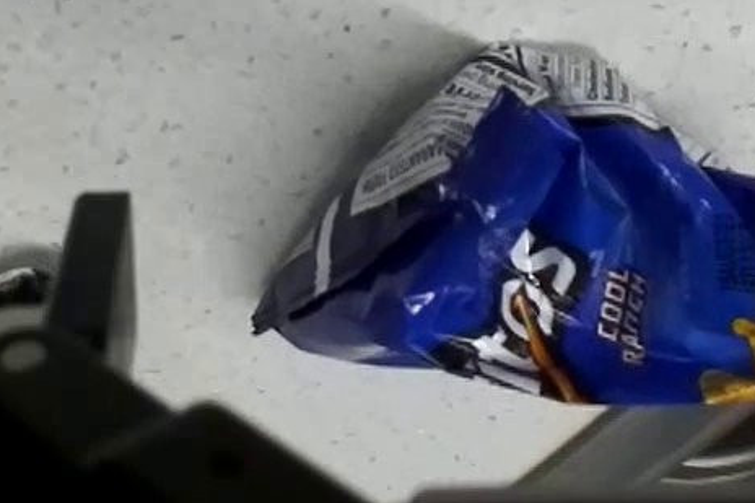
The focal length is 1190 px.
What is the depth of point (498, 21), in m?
0.277
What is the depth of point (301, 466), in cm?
8.9
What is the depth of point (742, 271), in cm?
25.0
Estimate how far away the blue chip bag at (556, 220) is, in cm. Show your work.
Real size: about 7.8 cm
Endpoints: (525, 389), (588, 51)
Size in pixels = sqrt((588 - 525)^2 + (389 - 51)^2) = 344 px
Distance from the camera = focal length * real size / size in pixels = 1190 * 7.8 / 344 = 27.0 cm
